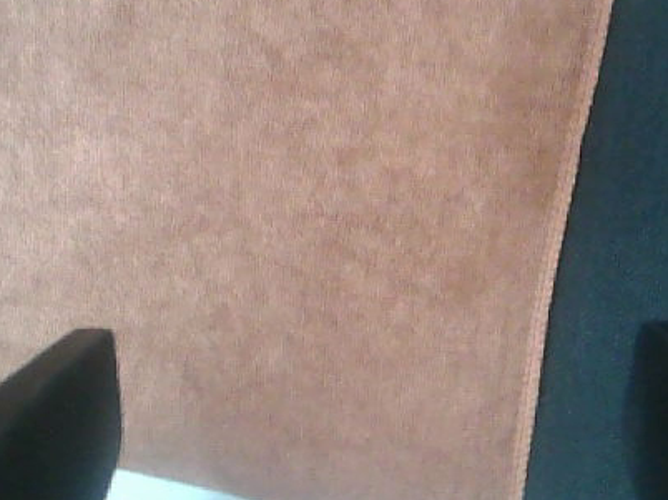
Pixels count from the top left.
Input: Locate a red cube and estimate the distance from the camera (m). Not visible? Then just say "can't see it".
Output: can't see it
